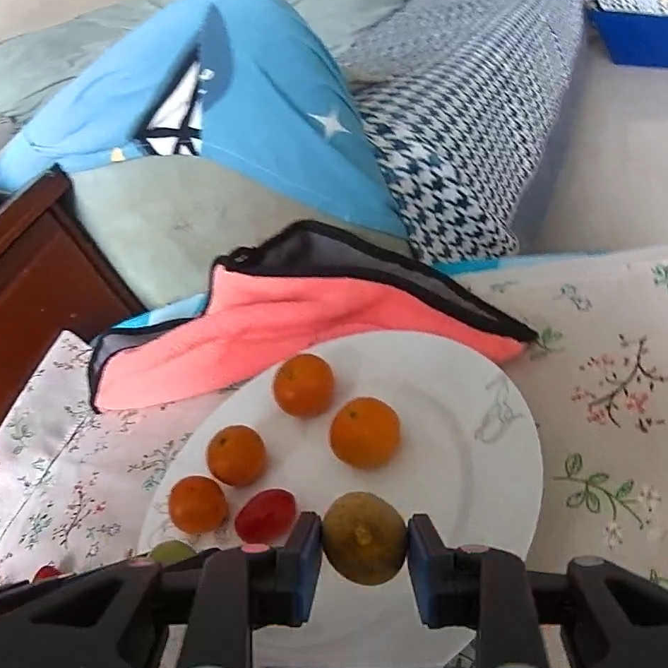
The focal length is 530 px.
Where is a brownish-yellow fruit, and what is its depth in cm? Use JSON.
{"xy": [366, 547], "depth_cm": 12.9}
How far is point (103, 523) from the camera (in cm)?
30.8
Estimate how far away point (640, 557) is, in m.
0.17
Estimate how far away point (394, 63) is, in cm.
60.7
